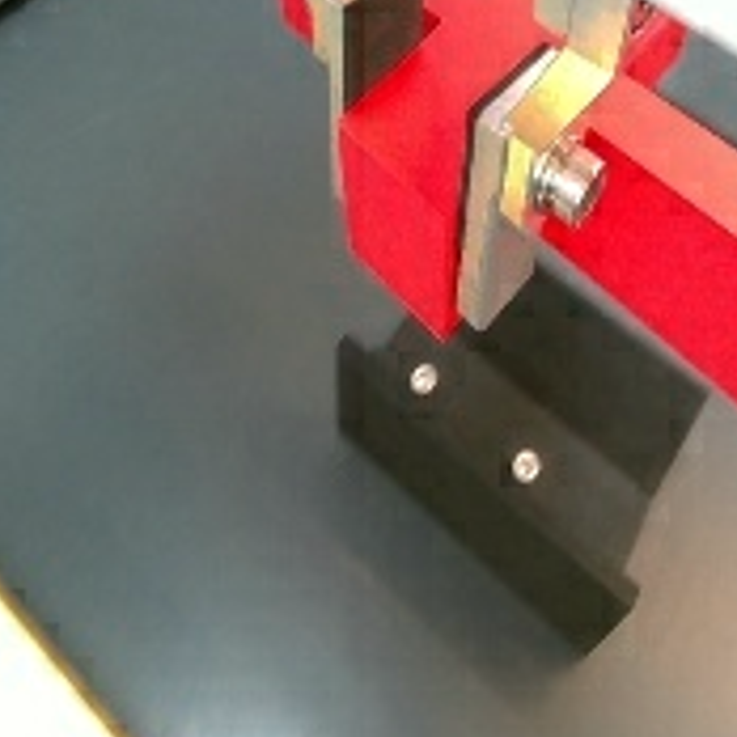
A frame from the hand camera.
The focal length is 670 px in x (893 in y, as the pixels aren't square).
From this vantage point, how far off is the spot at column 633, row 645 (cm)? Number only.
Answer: 25.2
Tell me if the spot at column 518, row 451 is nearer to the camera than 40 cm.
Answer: yes
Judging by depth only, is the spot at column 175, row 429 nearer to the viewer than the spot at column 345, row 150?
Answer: no
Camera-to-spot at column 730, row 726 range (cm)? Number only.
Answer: 24.2
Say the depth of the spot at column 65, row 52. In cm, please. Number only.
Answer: 37.2
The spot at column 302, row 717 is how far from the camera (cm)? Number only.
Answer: 23.8
